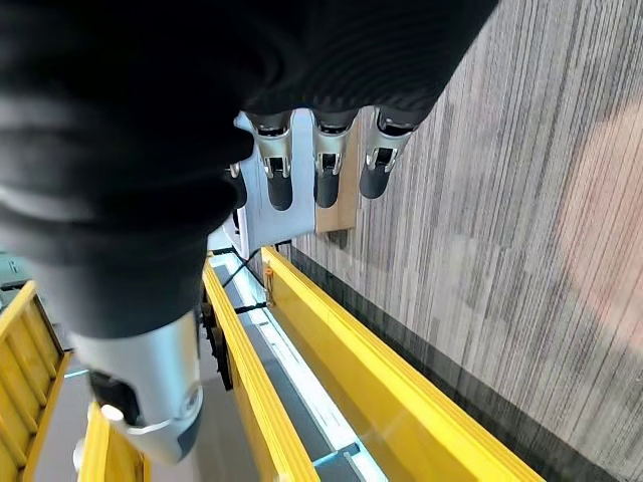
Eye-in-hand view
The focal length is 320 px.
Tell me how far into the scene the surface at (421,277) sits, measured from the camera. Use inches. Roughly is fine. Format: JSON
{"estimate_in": 34}

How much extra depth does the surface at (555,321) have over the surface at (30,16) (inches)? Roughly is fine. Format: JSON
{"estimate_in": 22}

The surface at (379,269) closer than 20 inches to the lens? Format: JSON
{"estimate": false}

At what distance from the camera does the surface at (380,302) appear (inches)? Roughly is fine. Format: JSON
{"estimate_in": 43}

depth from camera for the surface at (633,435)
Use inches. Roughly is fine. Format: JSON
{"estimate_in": 20}

